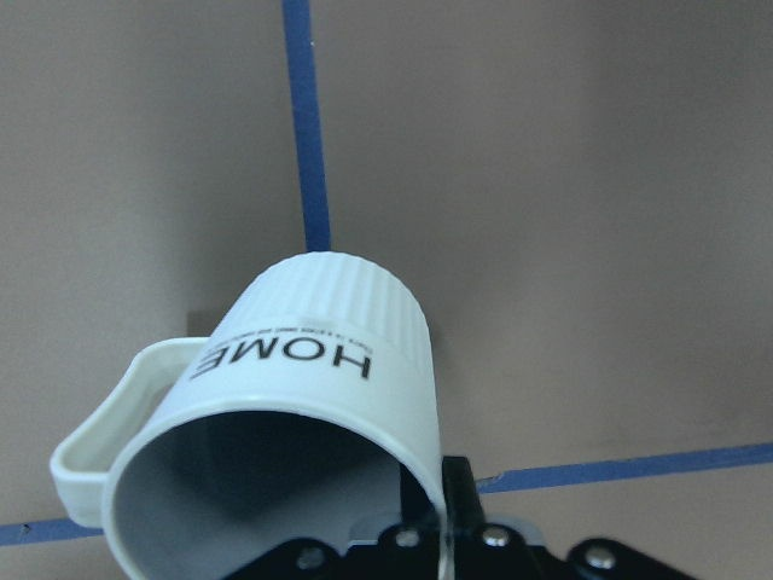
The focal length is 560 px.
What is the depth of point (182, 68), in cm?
20.8
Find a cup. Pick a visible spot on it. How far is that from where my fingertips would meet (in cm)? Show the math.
Where the fingertips would meet: pixel (432, 492), depth ≈ 16.0 cm
Cup: pixel (173, 486), depth ≈ 16.3 cm
Ahead = object depth - fingertip depth = 16.3 - 16.0 = 0.3 cm
Right of the fingertips ≈ -7.6 cm
Down from the fingertips ≈ -0.1 cm
Distance = sqrt(ahead^2 + right^2 + down^2) = sqrt(0.3^2 + (-7.6)^2 + (-0.1)^2) = 7.6 cm
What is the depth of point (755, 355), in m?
0.243
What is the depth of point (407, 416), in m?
0.140
